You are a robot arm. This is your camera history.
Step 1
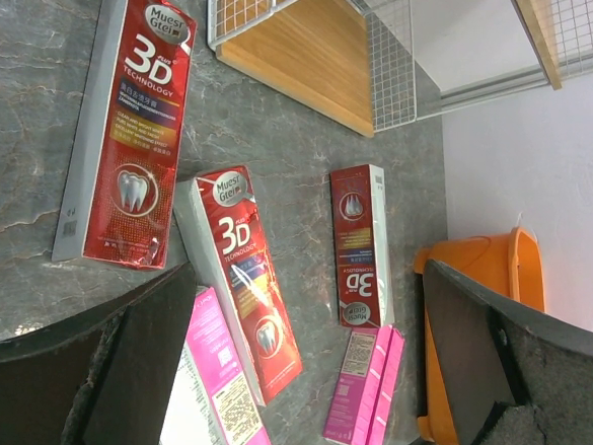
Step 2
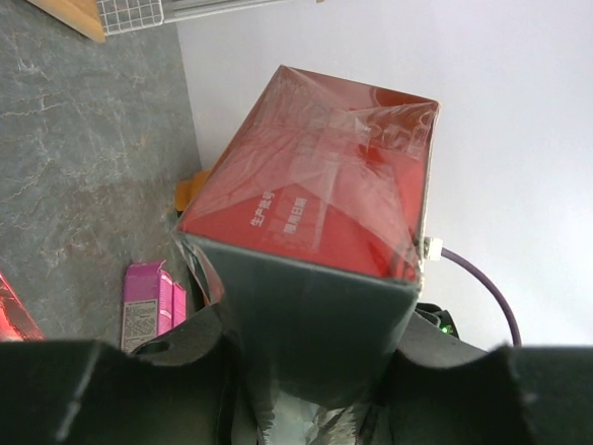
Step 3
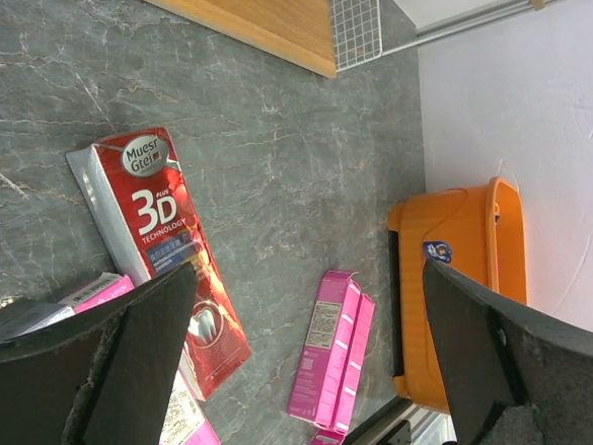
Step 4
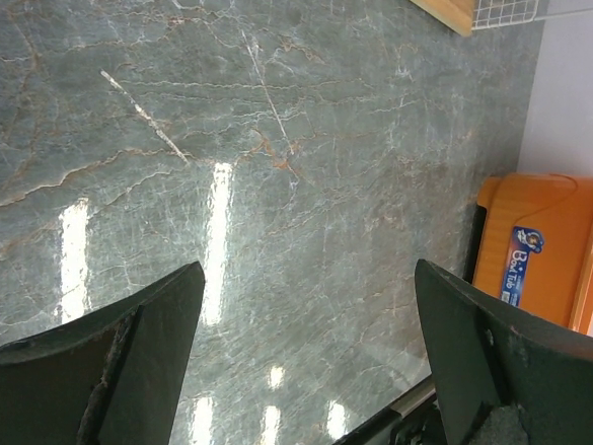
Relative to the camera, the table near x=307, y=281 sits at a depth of 346 millimeters.
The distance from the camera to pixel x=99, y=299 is 220 millimeters.
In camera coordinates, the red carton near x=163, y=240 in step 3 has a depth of 280 millimeters.
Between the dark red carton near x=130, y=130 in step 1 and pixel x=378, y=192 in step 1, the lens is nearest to the dark red carton near x=130, y=130 in step 1.
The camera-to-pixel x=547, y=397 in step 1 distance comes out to 69 millimeters.
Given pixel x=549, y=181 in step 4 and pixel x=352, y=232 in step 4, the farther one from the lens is pixel x=549, y=181 in step 4.
